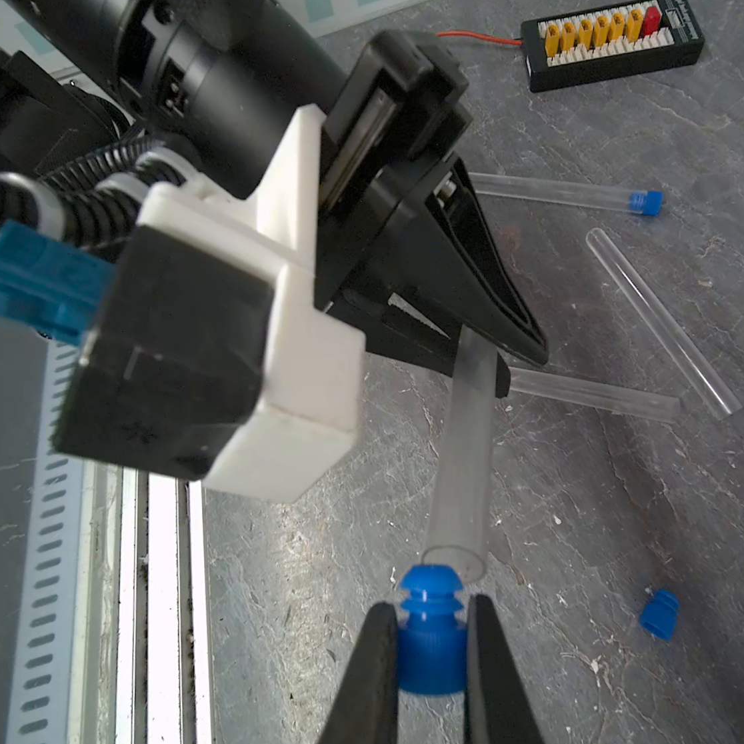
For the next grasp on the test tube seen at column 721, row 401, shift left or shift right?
right

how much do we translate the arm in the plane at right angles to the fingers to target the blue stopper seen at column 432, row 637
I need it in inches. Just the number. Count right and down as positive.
(+0.1, -0.3)

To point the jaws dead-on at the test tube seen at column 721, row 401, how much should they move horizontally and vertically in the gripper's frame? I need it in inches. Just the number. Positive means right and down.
(+7.4, +1.8)

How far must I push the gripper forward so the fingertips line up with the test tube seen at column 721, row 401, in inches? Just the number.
7.4

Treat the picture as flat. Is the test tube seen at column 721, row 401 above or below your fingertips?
above

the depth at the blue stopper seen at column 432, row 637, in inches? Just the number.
3.5

